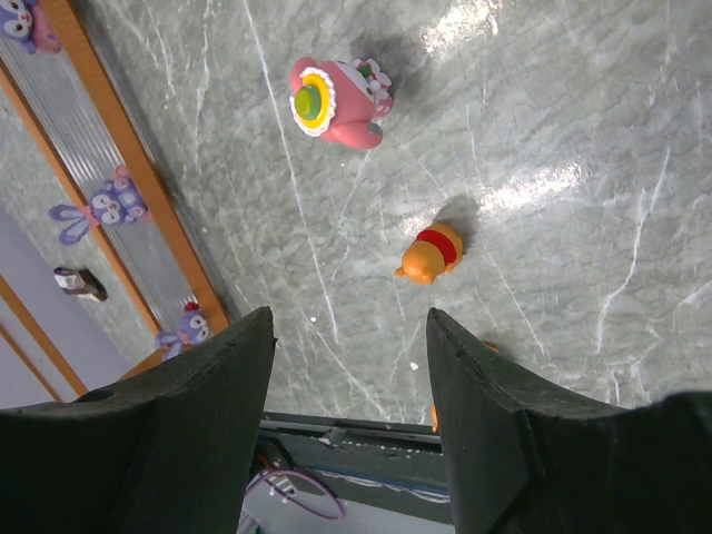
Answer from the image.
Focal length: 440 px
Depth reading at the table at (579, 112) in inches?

The estimated depth of the table at (579, 112) from the camera is 8.2 in.

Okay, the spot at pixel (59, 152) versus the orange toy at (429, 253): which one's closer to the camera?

In the depth comparison of the spot at pixel (59, 152) and the orange toy at (429, 253), the closer one is the orange toy at (429, 253).

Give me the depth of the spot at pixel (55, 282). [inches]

The spot at pixel (55, 282) is at a depth of 31.3 in.

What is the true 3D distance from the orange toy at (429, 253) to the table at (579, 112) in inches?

Going straight from the orange toy at (429, 253) to the table at (579, 112) covers 4.1 in.

